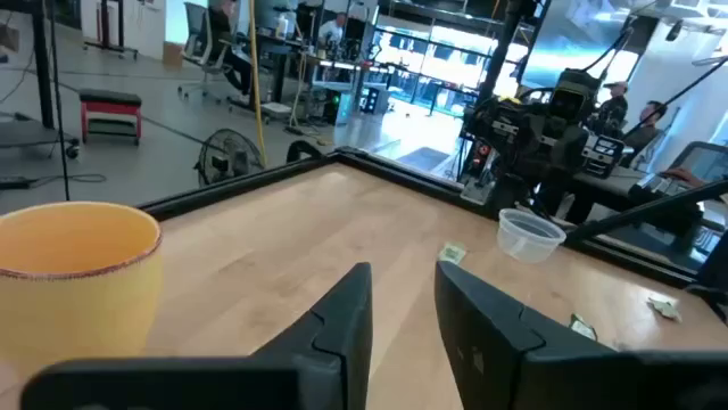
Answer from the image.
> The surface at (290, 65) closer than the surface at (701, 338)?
no
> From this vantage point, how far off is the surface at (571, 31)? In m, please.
It's about 1.28 meters away.
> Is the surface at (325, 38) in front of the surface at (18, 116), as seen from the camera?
no
